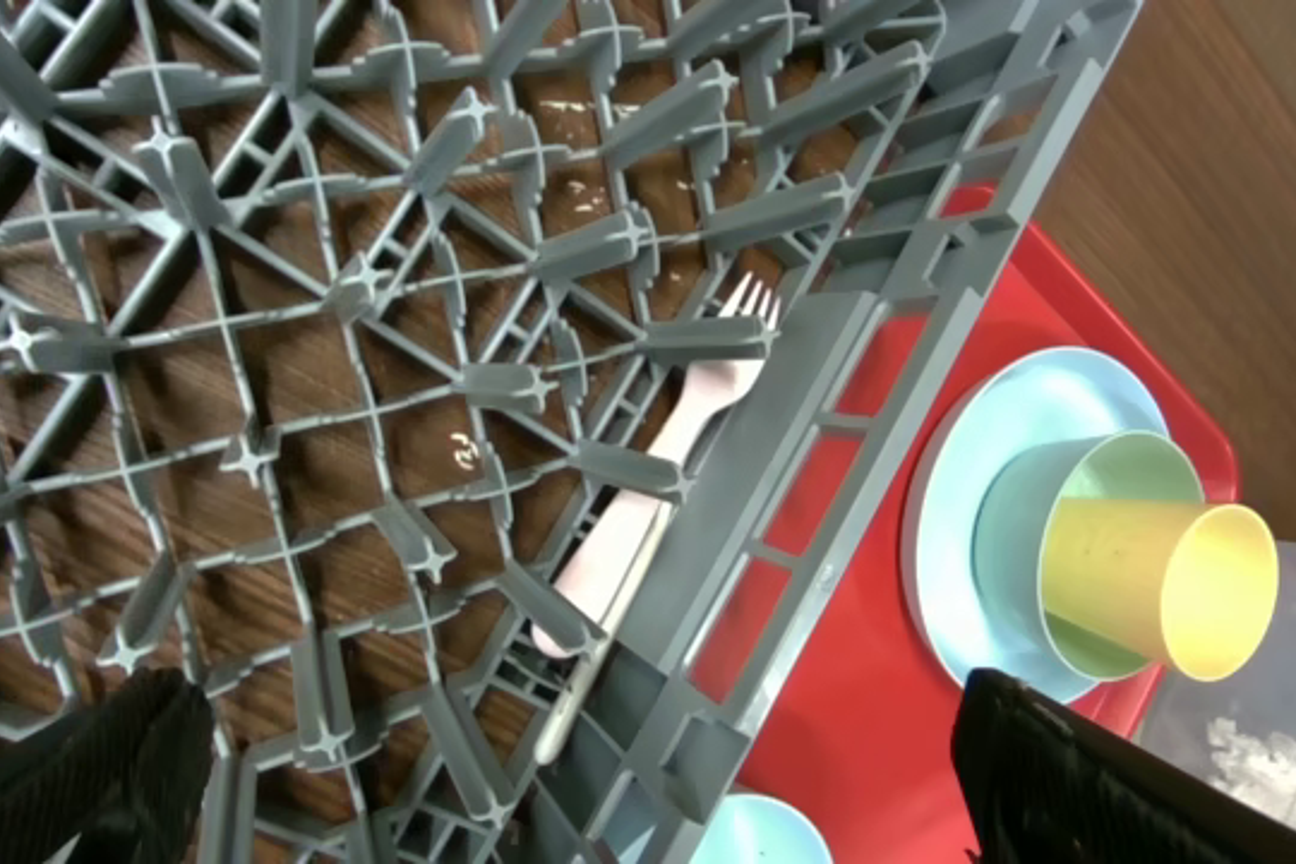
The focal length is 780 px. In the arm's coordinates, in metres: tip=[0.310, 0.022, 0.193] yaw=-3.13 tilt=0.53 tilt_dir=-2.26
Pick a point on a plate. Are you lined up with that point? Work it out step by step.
Plate: pixel (1064, 397)
Where the gripper would land: (382, 494)
Error right in the image: about 0.342 m
Error up in the image: about 0.038 m
Image right, in the arm's axes = (cos(yaw), sin(yaw)) = (cos(-3.13), sin(-3.13)) = (-1.000, -0.012)
Image up, in the arm's axes = (-sin(yaw), cos(yaw)) = (0.012, -1.000)
Move = error right * image right + error up * image up = 0.342 * (-1.000, -0.012) + 0.038 * (0.012, -1.000) = (-0.342, -0.042) m
Goal = tip + move = (0.310, 0.022) + (-0.342, -0.042) = (-0.032, -0.020) m
Distance to move = sqrt((-0.342)^2 + (-0.042)^2) = 0.345 m
Lined up (within 0.02 m)? 0.345 >= 0.02, so no
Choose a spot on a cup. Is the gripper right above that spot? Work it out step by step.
Cup: pixel (1160, 565)
Where the gripper would land: (382, 494)
Error right in the image: about 0.298 m
Error up in the image: about -0.029 m
Image right, in the arm's axes = (cos(yaw), sin(yaw)) = (cos(-3.13), sin(-3.13)) = (-1.000, -0.012)
Image up, in the arm's axes = (-sin(yaw), cos(yaw)) = (0.012, -1.000)
Move = error right * image right + error up * image up = 0.298 * (-1.000, -0.012) + (-0.029) * (0.012, -1.000) = (-0.298, 0.025) m
Goal = tip + move = (0.310, 0.022) + (-0.298, 0.025) = (0.012, 0.047) m
Distance to move = sqrt((-0.298)^2 + 0.025^2) = 0.299 m
Lined up (within 0.02 m)? 0.299 >= 0.02, so no
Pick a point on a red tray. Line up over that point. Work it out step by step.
Red tray: pixel (850, 754)
Where the gripper would land: (382, 494)
Error right in the image: about 0.221 m
Error up in the image: about -0.137 m
Image right, in the arm's axes = (cos(yaw), sin(yaw)) = (cos(-3.13), sin(-3.13)) = (-1.000, -0.012)
Image up, in the arm's axes = (-sin(yaw), cos(yaw)) = (0.012, -1.000)
Move = error right * image right + error up * image up = 0.221 * (-1.000, -0.012) + (-0.137) * (0.012, -1.000) = (-0.223, 0.134) m
Goal = tip + move = (0.310, 0.022) + (-0.223, 0.134) = (0.087, 0.156) m
Distance to move = sqrt((-0.223)^2 + 0.134^2) = 0.260 m
Lined up before moving (within 0.02 m)? 0.260 >= 0.02, so no
